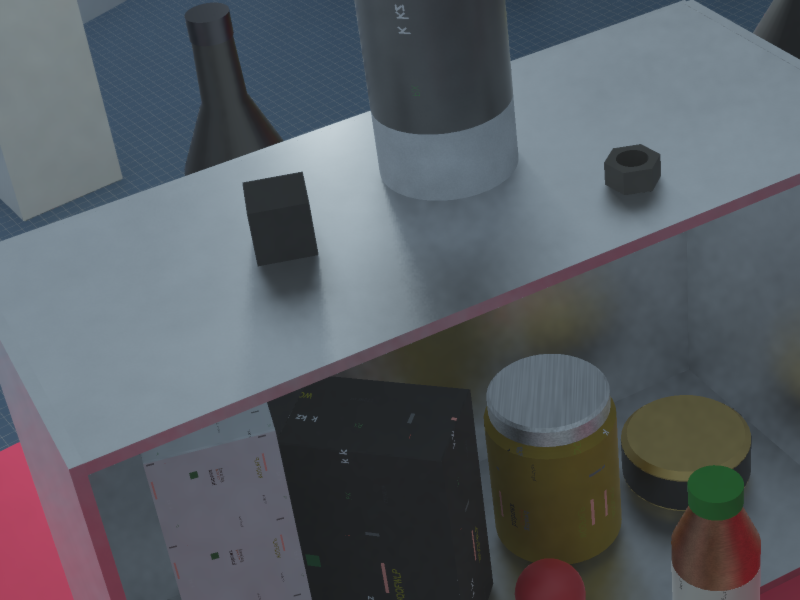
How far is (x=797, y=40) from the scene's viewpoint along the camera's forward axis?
100.4 cm

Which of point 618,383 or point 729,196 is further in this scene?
point 618,383

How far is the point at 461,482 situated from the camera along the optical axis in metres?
0.901

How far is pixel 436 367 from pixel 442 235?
0.801ft

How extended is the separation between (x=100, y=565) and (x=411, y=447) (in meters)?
0.211

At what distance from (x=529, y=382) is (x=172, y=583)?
10.46 inches

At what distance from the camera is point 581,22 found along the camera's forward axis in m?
3.620

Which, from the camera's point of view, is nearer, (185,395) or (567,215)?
(185,395)

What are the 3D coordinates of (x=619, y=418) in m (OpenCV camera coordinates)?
(0.155, 0.084, 1.112)

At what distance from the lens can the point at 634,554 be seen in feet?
3.294

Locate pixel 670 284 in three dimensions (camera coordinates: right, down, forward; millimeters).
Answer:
(188, -11, 1095)

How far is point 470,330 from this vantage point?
3.375 ft

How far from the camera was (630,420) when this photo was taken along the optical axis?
1.056m

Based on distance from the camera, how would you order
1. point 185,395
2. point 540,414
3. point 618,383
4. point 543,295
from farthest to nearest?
1. point 618,383
2. point 543,295
3. point 540,414
4. point 185,395

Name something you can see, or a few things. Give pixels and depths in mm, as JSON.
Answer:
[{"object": "nut", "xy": [632, 169], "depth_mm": 803}, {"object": "bottle", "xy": [715, 541], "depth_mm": 855}]

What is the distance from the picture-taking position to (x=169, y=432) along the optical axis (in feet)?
2.298

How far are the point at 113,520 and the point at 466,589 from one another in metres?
0.221

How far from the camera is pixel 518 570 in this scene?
3.296 ft
